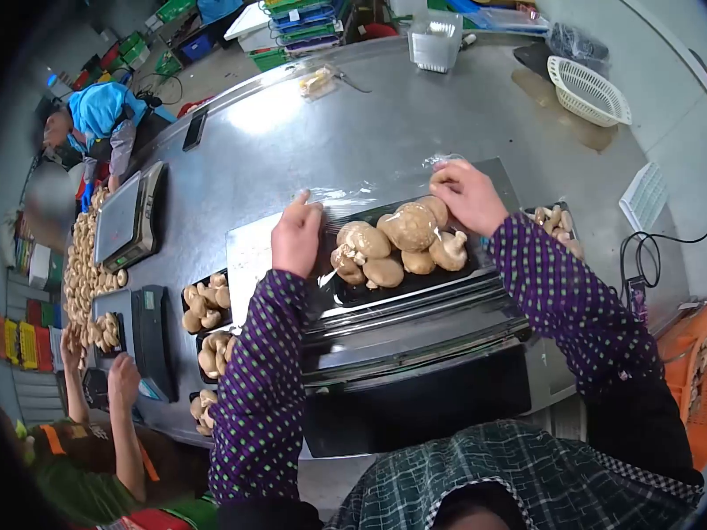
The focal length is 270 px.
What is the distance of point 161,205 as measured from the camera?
2.362 feet

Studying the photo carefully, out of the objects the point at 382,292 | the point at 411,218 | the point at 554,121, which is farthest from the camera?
the point at 554,121

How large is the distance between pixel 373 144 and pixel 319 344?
481 millimetres

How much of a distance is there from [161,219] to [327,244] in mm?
697

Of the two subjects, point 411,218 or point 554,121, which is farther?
point 554,121

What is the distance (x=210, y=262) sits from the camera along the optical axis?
0.645 metres

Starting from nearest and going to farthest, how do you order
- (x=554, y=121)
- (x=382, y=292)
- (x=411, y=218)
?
(x=411, y=218) < (x=382, y=292) < (x=554, y=121)

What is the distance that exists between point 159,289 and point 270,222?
518 millimetres

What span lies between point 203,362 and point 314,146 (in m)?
0.594

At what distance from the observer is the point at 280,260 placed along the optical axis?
0.334 m

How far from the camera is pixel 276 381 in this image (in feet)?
1.007

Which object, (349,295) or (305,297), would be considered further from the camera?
(349,295)

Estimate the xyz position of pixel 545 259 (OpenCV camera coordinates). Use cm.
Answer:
(22.1, -0.5, 25.8)

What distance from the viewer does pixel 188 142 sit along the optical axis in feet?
2.526

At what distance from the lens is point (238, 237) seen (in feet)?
1.459

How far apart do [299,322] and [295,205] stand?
161 millimetres

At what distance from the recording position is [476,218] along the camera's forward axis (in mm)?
314

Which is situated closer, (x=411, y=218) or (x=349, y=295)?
(x=411, y=218)

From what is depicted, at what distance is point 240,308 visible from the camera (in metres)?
0.409

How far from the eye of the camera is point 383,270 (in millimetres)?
335

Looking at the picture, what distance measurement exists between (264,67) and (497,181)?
239.4 centimetres

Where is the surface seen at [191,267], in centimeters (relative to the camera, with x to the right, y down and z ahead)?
(-45.7, 0.9, 66.4)

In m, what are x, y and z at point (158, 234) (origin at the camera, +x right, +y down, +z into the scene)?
(-0.634, -0.092, 0.706)
